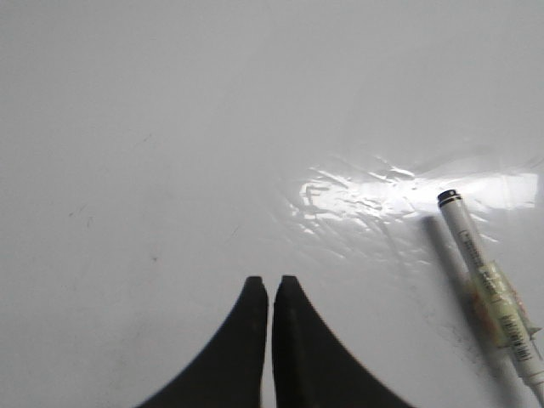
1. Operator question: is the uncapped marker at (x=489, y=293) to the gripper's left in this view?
No.
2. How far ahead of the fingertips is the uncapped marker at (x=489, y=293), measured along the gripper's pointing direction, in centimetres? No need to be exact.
11 centimetres.
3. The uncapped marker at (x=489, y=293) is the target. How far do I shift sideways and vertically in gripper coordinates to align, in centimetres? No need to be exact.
Right 13 centimetres; down 7 centimetres.
